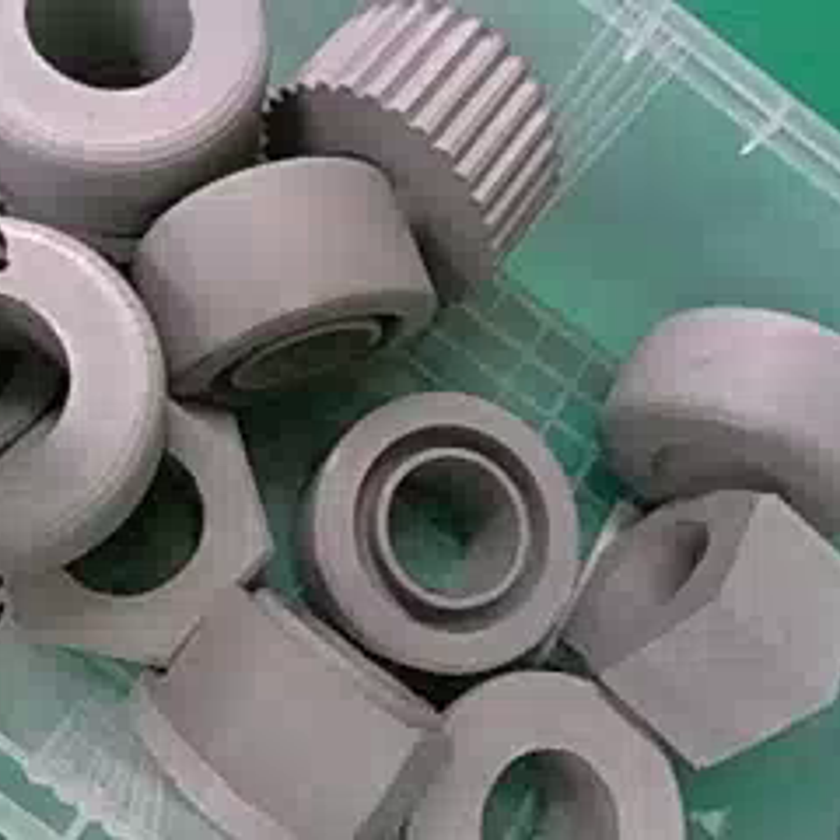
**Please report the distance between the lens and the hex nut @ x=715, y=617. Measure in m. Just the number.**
0.236

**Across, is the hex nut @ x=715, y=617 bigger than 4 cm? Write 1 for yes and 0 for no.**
1

